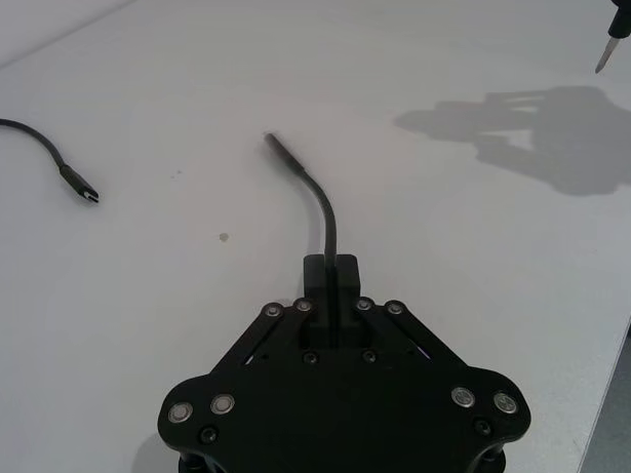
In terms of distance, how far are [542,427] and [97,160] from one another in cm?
27.9

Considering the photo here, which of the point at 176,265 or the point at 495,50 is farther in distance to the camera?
the point at 495,50

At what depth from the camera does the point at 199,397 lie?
0.328 ft

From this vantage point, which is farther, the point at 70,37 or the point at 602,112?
the point at 70,37

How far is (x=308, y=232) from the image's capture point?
0.689 feet

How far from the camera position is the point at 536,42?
30.9cm

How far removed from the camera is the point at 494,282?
18.2 cm

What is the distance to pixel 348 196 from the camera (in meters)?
0.22

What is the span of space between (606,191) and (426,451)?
0.19m

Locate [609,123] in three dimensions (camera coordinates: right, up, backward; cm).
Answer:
(17.8, 6.8, -24.2)

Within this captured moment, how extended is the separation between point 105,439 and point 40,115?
258 mm

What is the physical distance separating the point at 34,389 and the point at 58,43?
35.3 centimetres

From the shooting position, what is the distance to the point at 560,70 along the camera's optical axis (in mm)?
282

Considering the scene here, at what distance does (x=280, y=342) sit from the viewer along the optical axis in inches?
5.22

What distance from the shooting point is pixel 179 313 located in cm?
18.5

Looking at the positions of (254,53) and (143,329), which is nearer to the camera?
(143,329)

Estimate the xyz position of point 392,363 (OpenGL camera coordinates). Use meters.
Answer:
(0.021, -0.034, -0.109)

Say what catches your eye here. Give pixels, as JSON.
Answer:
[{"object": "cord", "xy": [329, 218]}]
